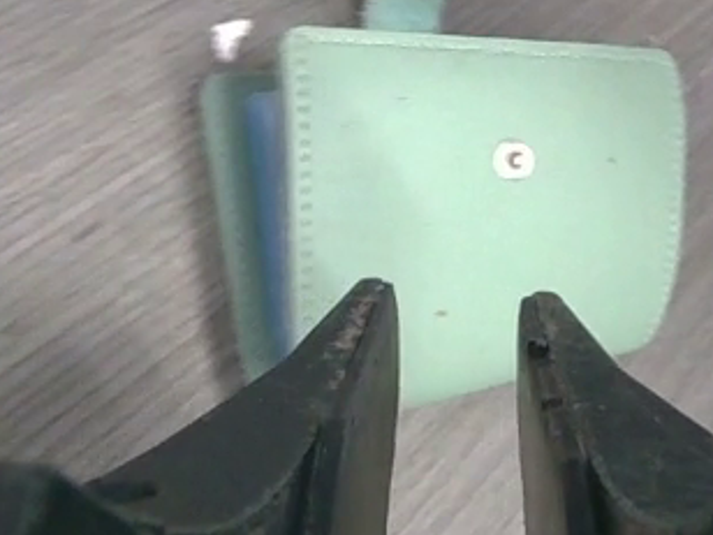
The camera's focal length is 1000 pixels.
For this image, determine the depth of point 353,357. Measure in cm. 11.3 cm
Range to point 211,82, in cm? 20.7 cm
What's the camera depth reading for point 653,225, in cm? 23.2 cm
camera to point 494,499 distance pls
Measure in cm. 23.6 cm
Please give distance of point 10,126 from point 704,265. Measure in cm. 19.0 cm
Range to point 10,126, in cm? 18.7 cm
